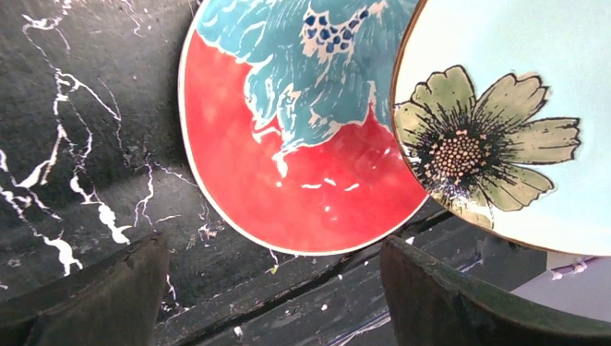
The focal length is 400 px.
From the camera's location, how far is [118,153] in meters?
0.24

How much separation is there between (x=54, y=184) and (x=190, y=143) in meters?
0.09

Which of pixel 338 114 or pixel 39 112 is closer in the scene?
pixel 39 112

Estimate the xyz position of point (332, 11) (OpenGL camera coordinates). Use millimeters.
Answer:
(17, 104, -265)

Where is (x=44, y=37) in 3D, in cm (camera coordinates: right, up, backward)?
(-14.0, 7.3, -20.7)

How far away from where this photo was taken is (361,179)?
304 mm

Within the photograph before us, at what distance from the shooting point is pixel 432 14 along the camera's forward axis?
6.24 inches

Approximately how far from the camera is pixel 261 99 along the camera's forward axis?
259 millimetres

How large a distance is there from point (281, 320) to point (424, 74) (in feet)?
0.76

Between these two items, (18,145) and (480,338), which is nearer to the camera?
(480,338)

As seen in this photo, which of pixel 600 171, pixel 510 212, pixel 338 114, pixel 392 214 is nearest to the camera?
pixel 600 171

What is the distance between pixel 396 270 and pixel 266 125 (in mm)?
158

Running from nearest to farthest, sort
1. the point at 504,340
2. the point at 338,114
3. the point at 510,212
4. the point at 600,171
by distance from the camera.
the point at 504,340 → the point at 600,171 → the point at 510,212 → the point at 338,114

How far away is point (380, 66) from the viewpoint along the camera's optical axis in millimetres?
292

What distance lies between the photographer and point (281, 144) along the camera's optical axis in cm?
27.3

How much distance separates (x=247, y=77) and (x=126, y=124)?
0.08m

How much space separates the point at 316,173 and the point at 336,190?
2.1cm

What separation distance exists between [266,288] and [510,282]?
0.29 m

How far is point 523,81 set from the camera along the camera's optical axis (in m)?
0.18

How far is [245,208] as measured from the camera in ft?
0.85

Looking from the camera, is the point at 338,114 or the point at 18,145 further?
the point at 338,114

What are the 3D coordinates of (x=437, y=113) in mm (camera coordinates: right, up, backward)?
(62, 28, -196)

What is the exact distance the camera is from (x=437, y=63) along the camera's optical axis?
0.18 m
